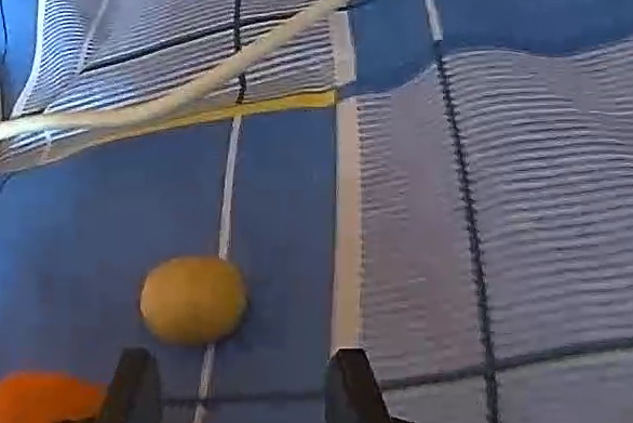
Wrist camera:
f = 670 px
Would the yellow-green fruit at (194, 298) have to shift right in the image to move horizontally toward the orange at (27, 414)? No.
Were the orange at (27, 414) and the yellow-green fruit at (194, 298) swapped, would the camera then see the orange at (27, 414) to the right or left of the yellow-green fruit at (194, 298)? Right.
